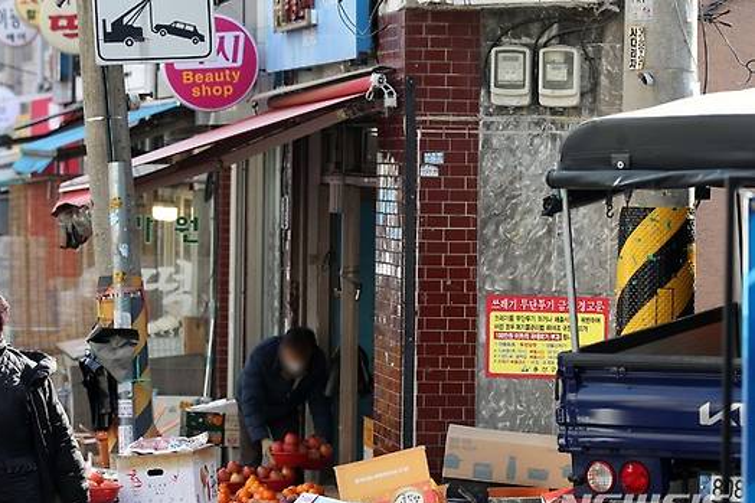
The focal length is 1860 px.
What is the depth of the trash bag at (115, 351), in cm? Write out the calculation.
Endpoints: (119, 327), (119, 382)
True size: about 29.4 cm
Size in pixels = 382 - 327 = 55 px
Depth = focal length * true size / size in pixels = 1860 * 29.4 / 55 = 994.3 cm
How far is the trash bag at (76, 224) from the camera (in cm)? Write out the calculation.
Endpoints: (74, 205), (74, 249)
True size: about 28.1 cm
Size in pixels = 249 - 205 = 44 px
Depth = focal length * true size / size in pixels = 1860 * 28.1 / 44 = 1187.9 cm
